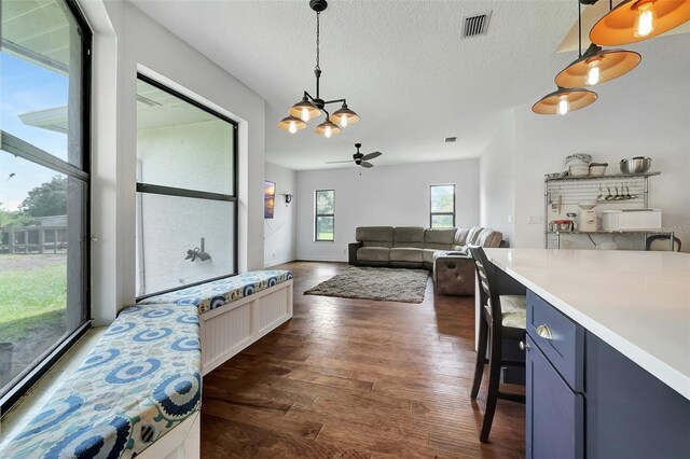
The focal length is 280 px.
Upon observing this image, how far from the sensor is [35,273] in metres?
1.17

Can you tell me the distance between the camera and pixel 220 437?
4.52 feet

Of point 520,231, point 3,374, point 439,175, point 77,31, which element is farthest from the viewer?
point 439,175

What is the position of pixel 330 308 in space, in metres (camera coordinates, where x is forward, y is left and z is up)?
(3.45, 0.18, -0.97)

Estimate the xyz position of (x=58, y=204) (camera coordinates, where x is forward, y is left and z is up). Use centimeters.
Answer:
(137, 139, 12)

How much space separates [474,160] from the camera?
6.83 metres

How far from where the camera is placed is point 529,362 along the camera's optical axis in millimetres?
1061

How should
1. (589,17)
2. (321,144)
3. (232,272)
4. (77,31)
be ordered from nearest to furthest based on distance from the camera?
(77,31)
(589,17)
(232,272)
(321,144)

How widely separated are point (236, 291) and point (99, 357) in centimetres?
112

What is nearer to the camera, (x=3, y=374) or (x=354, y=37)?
(x=3, y=374)

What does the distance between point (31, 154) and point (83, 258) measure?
0.72m

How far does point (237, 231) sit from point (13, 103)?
79.5 inches

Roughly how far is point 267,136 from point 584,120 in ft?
15.0

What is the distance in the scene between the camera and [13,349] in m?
1.03

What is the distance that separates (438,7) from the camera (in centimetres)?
197

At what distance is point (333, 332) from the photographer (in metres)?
2.70

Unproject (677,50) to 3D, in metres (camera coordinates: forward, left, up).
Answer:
(2.48, -2.93, 1.58)

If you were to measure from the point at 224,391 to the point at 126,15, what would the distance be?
254cm

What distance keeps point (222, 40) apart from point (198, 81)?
40 cm

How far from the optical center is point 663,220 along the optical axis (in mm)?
3318

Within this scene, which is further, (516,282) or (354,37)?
(354,37)

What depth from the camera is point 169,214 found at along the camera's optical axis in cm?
234
